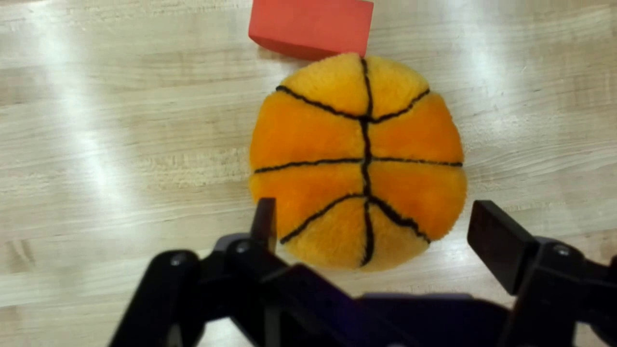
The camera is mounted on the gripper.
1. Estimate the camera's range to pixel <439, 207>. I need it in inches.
7.5 in
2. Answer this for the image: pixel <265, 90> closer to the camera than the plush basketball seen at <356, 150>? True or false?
False
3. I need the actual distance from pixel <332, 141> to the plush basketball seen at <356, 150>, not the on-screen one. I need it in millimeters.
13 mm
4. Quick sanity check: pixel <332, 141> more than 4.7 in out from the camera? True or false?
True
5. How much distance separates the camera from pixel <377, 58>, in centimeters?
20.0 cm
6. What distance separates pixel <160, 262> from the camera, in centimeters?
10.4 cm
